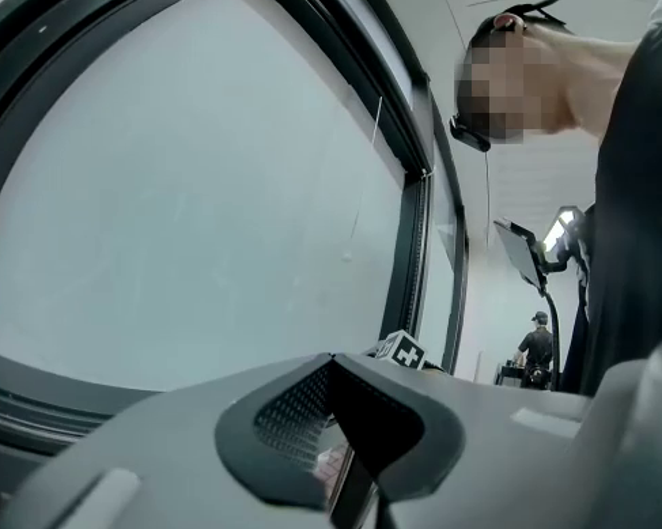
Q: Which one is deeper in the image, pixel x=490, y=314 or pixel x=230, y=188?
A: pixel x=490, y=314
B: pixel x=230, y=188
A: A: pixel x=490, y=314
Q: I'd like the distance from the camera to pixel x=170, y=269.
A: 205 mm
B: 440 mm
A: A: 205 mm
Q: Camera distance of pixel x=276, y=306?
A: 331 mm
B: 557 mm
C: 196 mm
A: A: 331 mm
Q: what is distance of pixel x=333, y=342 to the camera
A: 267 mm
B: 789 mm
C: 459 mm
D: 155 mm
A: C: 459 mm
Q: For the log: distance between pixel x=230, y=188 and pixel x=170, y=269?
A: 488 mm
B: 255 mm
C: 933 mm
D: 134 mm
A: D: 134 mm
